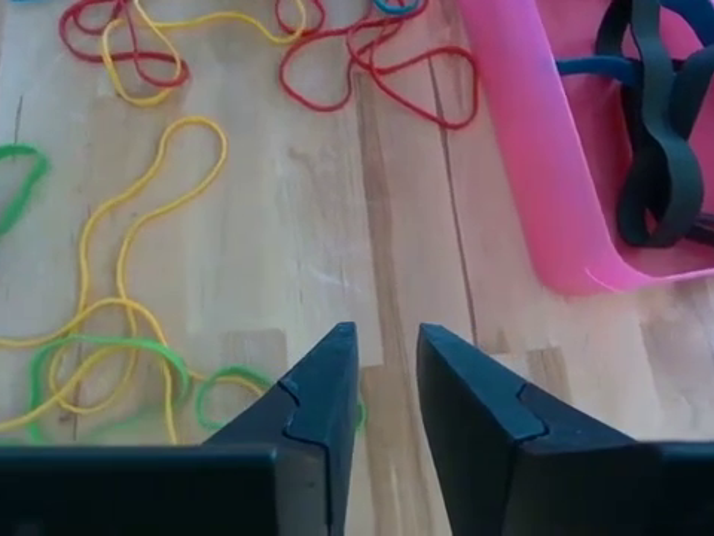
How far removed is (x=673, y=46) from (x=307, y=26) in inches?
8.72

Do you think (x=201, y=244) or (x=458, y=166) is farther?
(x=458, y=166)

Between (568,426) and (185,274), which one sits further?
(185,274)

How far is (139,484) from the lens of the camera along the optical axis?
0.03 meters

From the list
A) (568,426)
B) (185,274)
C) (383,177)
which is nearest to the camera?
(568,426)

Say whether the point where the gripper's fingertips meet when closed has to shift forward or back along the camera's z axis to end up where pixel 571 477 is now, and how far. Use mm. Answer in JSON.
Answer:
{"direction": "back", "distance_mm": 59}

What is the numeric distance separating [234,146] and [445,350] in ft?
0.61

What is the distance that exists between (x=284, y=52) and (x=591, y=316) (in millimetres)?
209

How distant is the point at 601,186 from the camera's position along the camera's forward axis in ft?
0.86

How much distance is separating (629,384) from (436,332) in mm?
182

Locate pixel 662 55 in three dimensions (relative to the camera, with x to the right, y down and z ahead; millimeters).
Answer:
(158, -110, 249)

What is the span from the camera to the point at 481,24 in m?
0.26

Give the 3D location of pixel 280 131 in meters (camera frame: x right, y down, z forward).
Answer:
(-0.039, -0.069, 0.246)

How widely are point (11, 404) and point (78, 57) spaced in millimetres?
169

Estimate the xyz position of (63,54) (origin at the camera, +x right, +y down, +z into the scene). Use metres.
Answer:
(-0.149, -0.109, 0.242)

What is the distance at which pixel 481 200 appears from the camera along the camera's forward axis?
0.25 metres

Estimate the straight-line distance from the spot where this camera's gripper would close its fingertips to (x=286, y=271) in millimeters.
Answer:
126

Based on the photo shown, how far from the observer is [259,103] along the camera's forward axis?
0.25 metres

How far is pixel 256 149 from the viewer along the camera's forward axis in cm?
24.1

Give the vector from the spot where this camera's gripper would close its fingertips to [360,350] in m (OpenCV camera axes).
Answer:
(-0.008, 0.020, 0.113)

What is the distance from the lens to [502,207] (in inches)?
9.85

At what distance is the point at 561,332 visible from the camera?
236 millimetres

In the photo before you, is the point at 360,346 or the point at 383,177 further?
the point at 383,177

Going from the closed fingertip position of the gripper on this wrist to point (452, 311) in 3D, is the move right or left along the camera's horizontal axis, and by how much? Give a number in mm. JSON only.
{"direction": "right", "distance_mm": 36}

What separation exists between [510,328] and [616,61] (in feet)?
0.50

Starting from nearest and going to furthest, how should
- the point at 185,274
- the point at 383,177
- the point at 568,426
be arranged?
the point at 568,426, the point at 185,274, the point at 383,177

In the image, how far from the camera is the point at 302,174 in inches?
9.49
